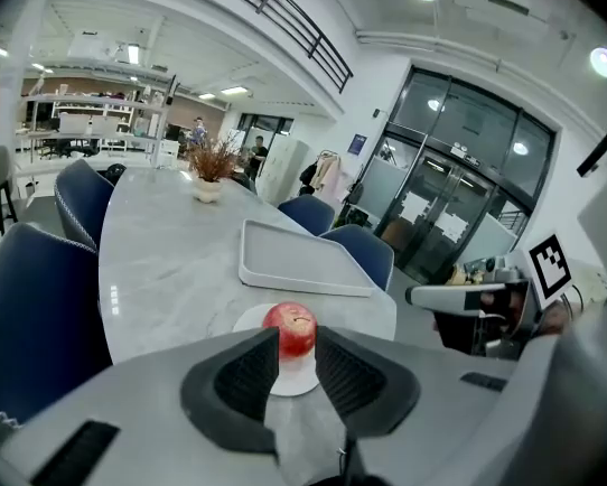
The distance between the lens and the point at (269, 128) is 5.0 m.
The distance between the lens and the point at (353, 263) is 0.6 m.
The distance between the lens and the point at (428, 129) is 2.6 m.
The distance between the lens and the point at (183, 189) is 0.6 m.
The distance between the lens and the point at (308, 101) is 3.5 m.
